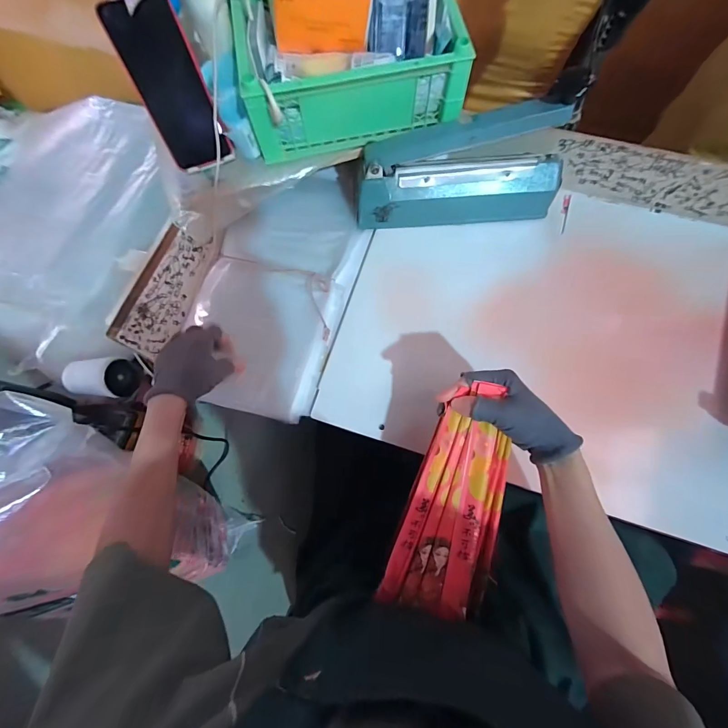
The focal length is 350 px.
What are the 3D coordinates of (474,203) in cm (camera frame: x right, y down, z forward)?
(17.0, -24.7, 53.5)

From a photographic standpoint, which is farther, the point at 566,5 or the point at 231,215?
the point at 566,5

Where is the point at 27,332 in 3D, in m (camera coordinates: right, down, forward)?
(-0.645, -0.061, 0.670)

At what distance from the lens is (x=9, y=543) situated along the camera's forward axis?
1.632ft

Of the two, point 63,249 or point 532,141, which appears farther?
point 63,249

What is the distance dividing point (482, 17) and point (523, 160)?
465 millimetres

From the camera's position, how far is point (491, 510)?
400 mm

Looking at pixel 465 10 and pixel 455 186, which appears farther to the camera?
pixel 465 10

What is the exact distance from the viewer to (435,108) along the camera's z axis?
479 millimetres

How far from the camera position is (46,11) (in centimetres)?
121.6

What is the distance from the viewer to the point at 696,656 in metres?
0.886

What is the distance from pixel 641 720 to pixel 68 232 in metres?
1.026

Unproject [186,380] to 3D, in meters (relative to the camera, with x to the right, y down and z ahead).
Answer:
(-0.212, 0.020, 0.416)

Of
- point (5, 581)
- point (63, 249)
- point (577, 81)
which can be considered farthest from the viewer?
point (63, 249)

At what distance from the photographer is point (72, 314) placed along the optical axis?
2.158 ft

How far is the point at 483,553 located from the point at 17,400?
55.4cm

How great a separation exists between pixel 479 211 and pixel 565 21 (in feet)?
1.709

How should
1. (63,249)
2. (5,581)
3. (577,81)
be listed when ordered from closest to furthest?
1. (577,81)
2. (5,581)
3. (63,249)

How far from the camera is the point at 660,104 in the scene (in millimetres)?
718

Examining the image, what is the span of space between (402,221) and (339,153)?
0.443ft

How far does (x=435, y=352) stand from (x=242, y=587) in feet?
2.418

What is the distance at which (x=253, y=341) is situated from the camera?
1.967ft

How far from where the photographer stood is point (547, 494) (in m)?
0.364
